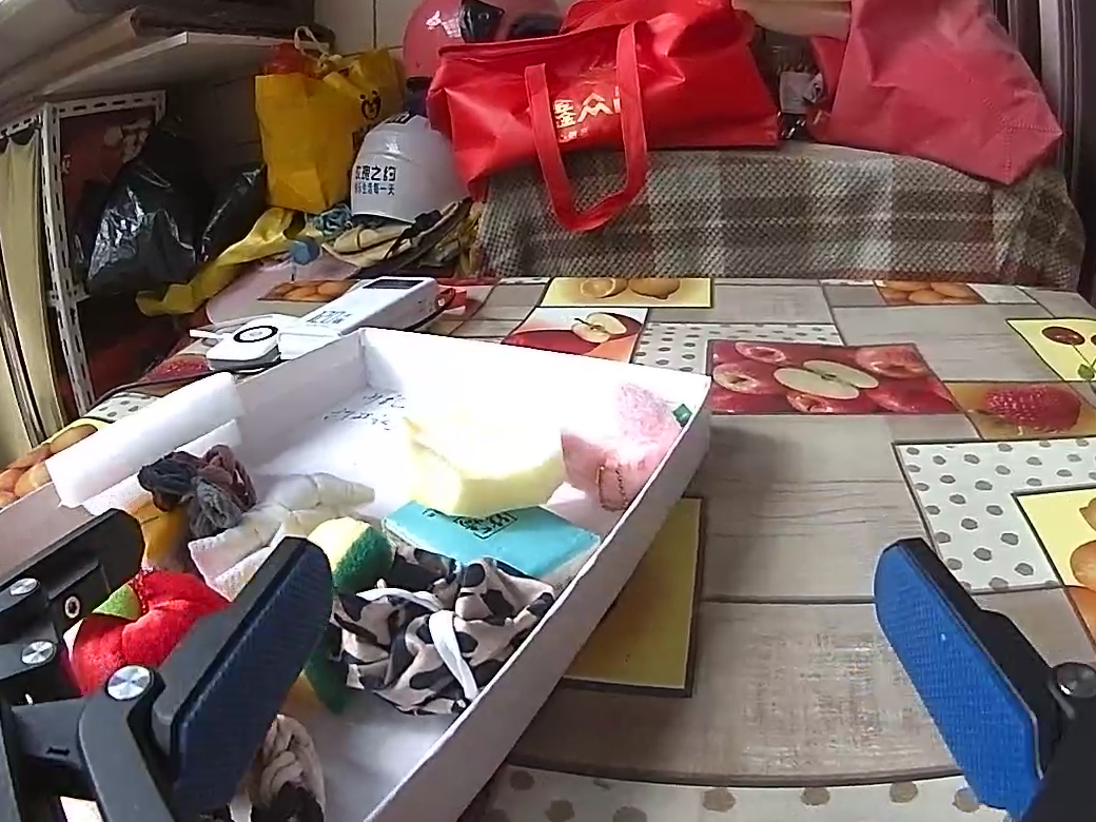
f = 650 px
### Is this statement true or false: the apple located at (887,359) is not to the right of the yellow sponge located at (478,465)?
false

### After a quarter turn to the left, which edge would the white foam bar located at (209,403) be closer to, the bottom or top?
bottom

### Compared with the right side of the image, does the left side show more or less of the apple located at (887,359)?
less

### A time-of-flight sensor at the camera times light round trips. Which gives the longer round trip: the apple located at (887,359) or the yellow sponge located at (478,465)?
the apple

### Of the apple located at (887,359) and the white foam bar located at (209,403), is the apple located at (887,359) the one that isn't nearer the camera?
yes

### Is a rightward move in the image the correct choice for getting from the white foam bar located at (209,403) to the yellow sponge located at (478,465)?
yes

